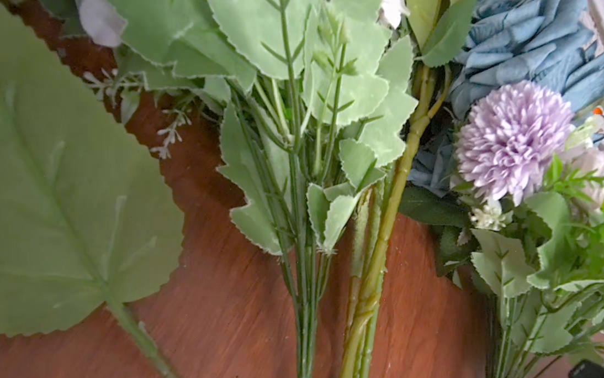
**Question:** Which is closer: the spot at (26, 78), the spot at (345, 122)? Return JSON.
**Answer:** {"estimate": "spot at (26, 78)"}

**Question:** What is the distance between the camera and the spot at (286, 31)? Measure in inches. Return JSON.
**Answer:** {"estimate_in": 5.8}

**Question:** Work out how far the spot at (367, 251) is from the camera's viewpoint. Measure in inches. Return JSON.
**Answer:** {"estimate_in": 8.0}

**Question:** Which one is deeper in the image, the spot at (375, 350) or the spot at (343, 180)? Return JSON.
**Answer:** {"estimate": "spot at (375, 350)"}

